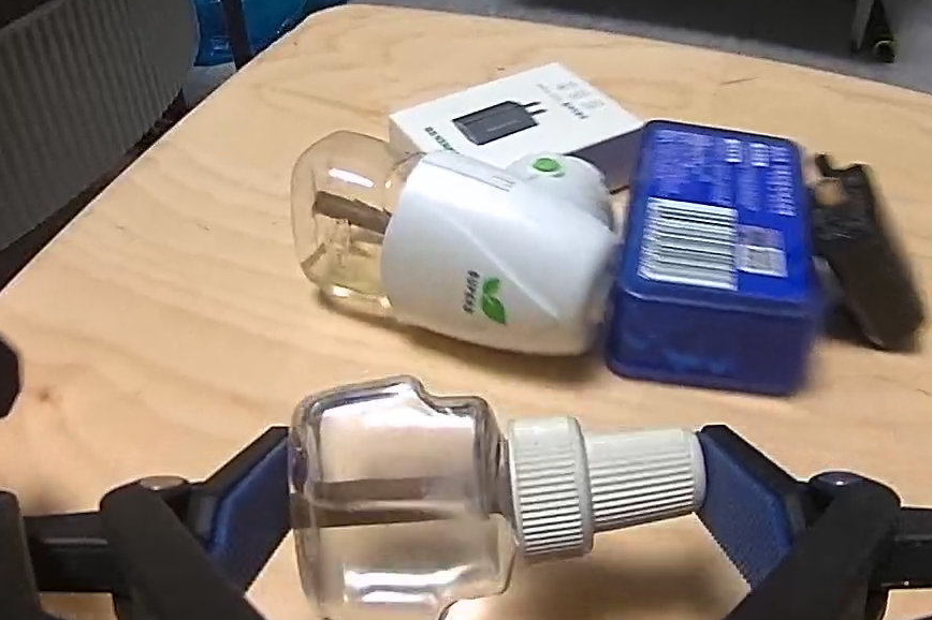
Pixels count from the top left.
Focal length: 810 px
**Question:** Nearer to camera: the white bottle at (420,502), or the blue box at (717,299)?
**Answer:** white bottle

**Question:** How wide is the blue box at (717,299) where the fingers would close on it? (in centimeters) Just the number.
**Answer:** 4.9

